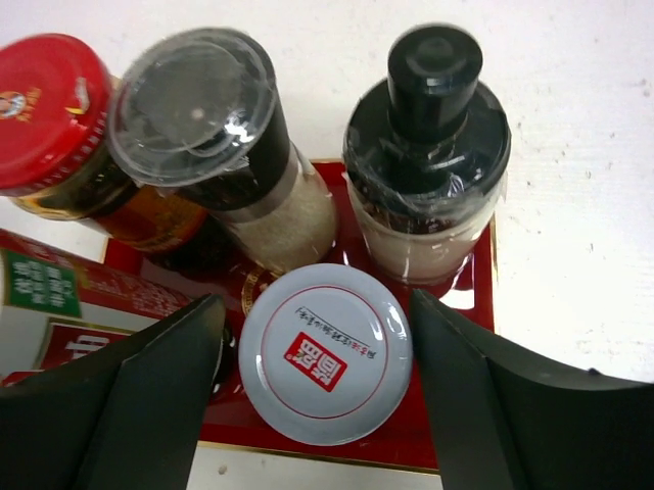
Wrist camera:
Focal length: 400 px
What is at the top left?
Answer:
It is a jar with a red lid.
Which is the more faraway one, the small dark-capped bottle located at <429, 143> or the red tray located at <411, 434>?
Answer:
red tray
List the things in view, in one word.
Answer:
Containers
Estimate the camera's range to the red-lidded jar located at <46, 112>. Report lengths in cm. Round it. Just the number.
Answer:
14
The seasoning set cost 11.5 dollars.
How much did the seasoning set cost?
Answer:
11.5 dollars
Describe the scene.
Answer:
Several bottles and jars stand together on a shiny red surface with a gold edge, set on a white tabletop. Two dark gripper fingers reach in from the bottom, on either side of a container with a white lid.
